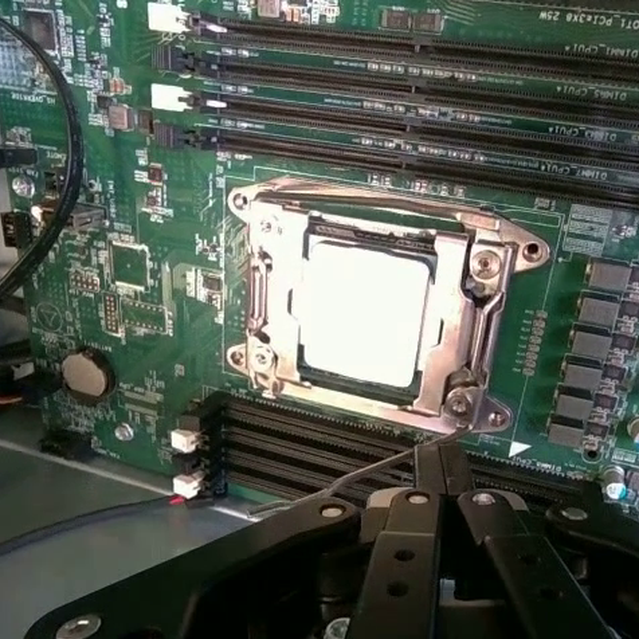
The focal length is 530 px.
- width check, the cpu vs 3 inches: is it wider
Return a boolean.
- False
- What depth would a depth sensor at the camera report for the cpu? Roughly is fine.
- Seen from the camera, the cpu lies at a depth of 7 inches.
